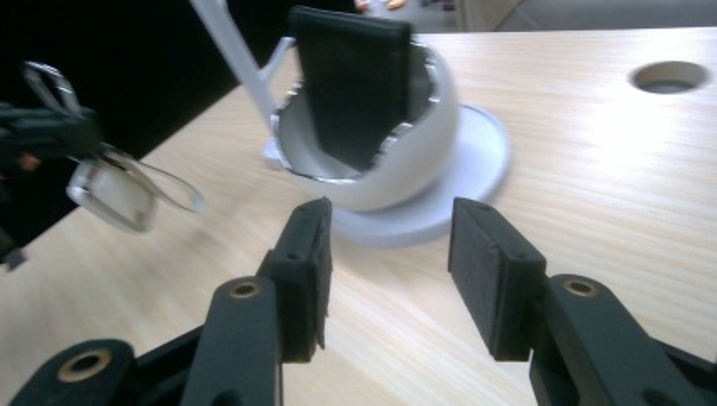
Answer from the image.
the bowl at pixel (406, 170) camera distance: 225 mm
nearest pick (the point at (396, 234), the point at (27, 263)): the point at (396, 234)
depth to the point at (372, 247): 271 mm
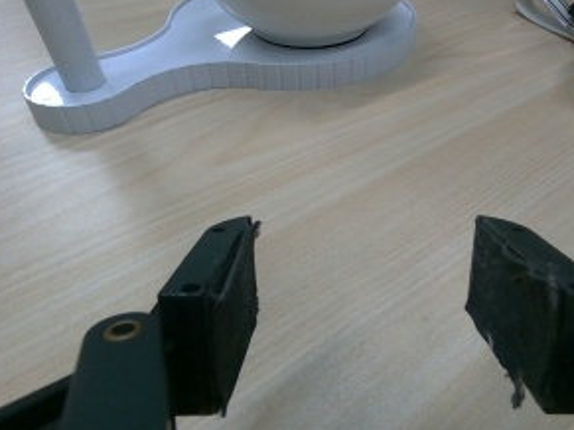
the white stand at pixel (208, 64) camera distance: 243 mm
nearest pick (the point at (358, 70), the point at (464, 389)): the point at (464, 389)
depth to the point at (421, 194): 180 mm
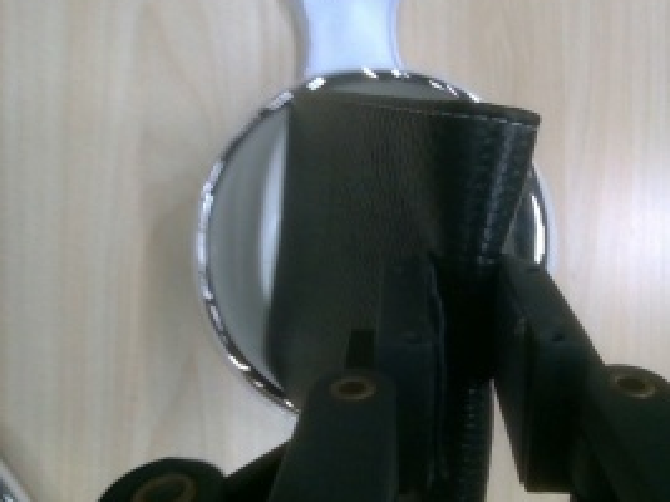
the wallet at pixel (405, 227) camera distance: 117 mm
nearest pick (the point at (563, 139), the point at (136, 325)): the point at (136, 325)
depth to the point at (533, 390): 73 mm
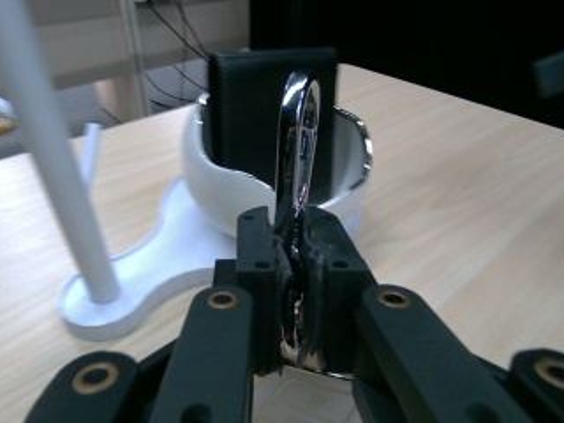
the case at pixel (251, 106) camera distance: 235 mm
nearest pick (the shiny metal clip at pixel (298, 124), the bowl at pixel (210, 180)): the shiny metal clip
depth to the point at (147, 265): 263 mm
